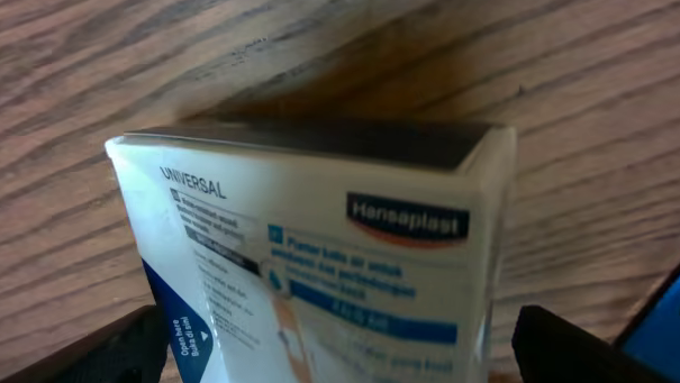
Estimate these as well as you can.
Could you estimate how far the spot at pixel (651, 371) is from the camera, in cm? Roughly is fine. The camera is 6 cm from the spot at pixel (651, 371).
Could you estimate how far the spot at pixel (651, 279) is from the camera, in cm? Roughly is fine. Its depth is about 12 cm.
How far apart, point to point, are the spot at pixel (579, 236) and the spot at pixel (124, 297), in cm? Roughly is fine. They're about 16 cm apart.
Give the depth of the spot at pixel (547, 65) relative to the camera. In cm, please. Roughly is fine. It's 10 cm away.
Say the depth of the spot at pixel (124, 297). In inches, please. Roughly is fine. The camera is 5 in from the spot at pixel (124, 297).
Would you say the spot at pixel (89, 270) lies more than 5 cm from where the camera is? yes
